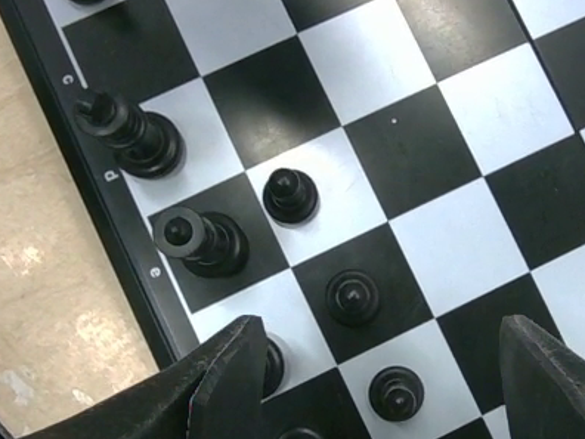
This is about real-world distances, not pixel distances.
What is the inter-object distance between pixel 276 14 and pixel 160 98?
43 mm

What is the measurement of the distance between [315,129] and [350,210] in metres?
0.027

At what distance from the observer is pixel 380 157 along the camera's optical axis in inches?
7.51

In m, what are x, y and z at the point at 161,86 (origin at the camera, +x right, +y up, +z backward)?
(-0.038, 0.039, -0.201)

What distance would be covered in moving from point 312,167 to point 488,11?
72 mm

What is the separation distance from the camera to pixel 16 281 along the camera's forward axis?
21.4 centimetres

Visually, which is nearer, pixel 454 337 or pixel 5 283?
pixel 454 337

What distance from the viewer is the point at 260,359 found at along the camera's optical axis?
0.468 ft

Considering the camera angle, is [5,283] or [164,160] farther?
[5,283]

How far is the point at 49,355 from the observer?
0.688ft

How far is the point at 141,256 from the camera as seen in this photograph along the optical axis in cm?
19.4

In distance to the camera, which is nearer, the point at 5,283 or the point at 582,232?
the point at 582,232

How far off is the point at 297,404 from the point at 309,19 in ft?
0.375

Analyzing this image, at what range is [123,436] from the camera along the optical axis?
8.1 centimetres

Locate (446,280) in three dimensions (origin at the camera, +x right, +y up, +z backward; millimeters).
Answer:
(45, -18, -184)

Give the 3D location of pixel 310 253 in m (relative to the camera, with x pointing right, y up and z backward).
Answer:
(0.006, -0.010, -0.189)

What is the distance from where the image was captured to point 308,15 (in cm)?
19.9

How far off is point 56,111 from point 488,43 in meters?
0.131

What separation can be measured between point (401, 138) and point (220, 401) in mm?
108

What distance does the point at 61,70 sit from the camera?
205 millimetres

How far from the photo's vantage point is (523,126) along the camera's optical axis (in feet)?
0.616
